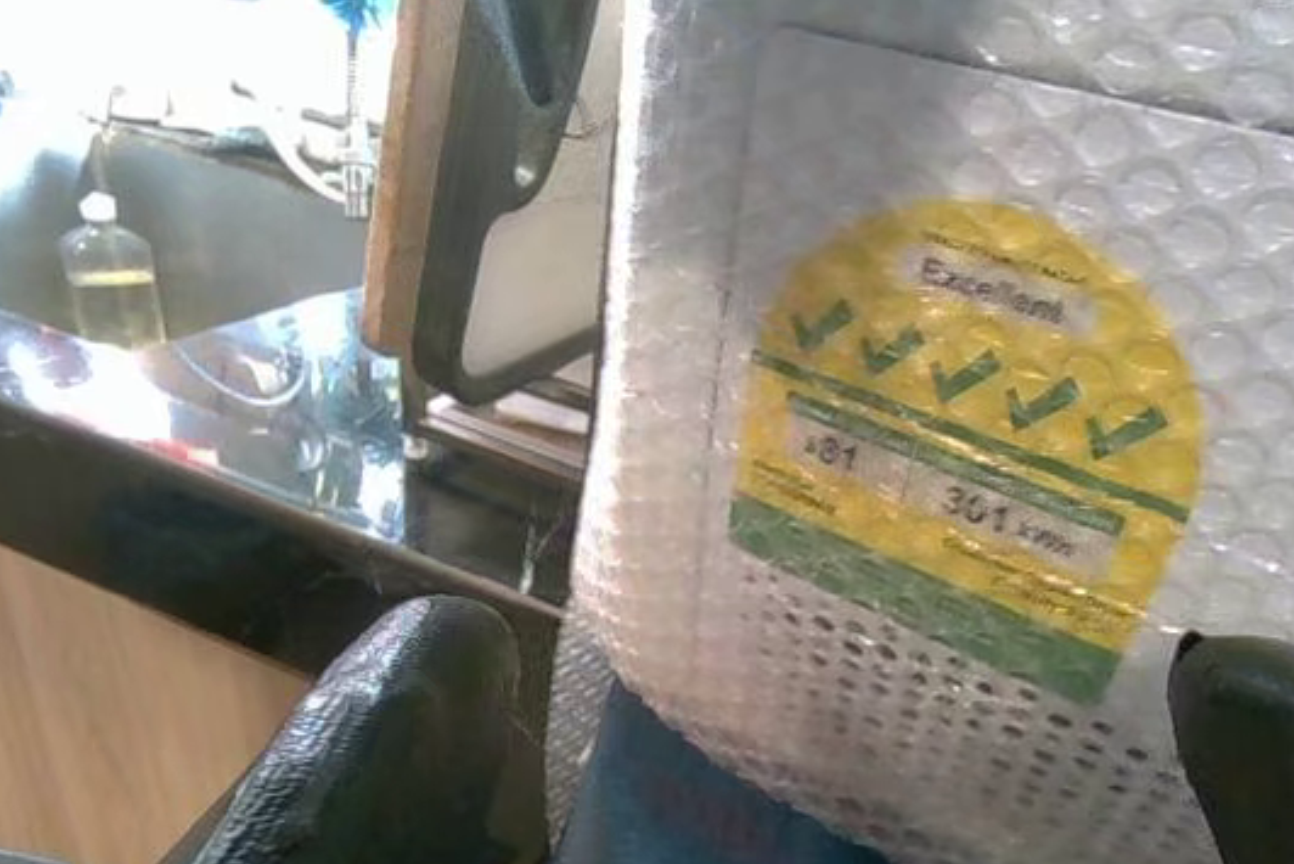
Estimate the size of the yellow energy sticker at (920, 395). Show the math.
Physical size ≈ 8.1 cm
Endpoints: (764, 323), (1186, 519)
Size in pixels = √((1186 − 764)² + (519 − 323)²) = 465 px
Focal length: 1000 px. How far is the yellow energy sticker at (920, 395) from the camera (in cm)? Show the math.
Distance from the camera = focal length × physical size / size in pixels = 1000 × 8.1 / 465 = 17.4 cm
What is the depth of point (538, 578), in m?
0.422
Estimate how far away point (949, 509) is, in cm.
18.2
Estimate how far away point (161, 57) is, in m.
0.889
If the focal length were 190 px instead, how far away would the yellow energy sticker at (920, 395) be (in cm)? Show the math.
Distance from the camera = focal length × physical size / size in pixels = 190 × 8.1 / 465 = 3.3 cm
